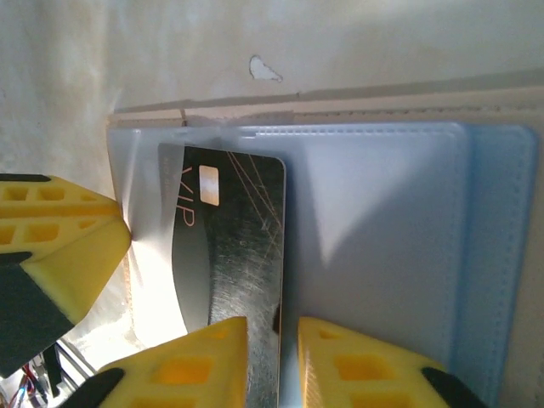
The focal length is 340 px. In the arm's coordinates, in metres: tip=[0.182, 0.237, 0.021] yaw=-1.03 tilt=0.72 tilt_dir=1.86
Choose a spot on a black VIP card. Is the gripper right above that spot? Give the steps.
Black VIP card: pixel (242, 255)
Spot straight below the gripper: (286, 324)
Error right in the image ≈ -0.017 m
Error up in the image ≈ 0.017 m
Image right, in the arm's axes = (cos(yaw), sin(yaw)) = (cos(-1.03), sin(-1.03)) = (0.515, -0.857)
Image up, in the arm's axes = (-sin(yaw), cos(yaw)) = (0.857, 0.515)
Move = error right × image right + error up × image up = -0.017 × (0.515, -0.857) + 0.017 × (0.857, 0.515) = (0.006, 0.023) m
New position = tip + move = (0.182, 0.237) + (0.006, 0.023) = (0.188, 0.260) m
Distance to move = √(0.006² + 0.023²) = 0.024 m
Lined up (within 0.02 m)? 0.024 ≥ 0.02, so no
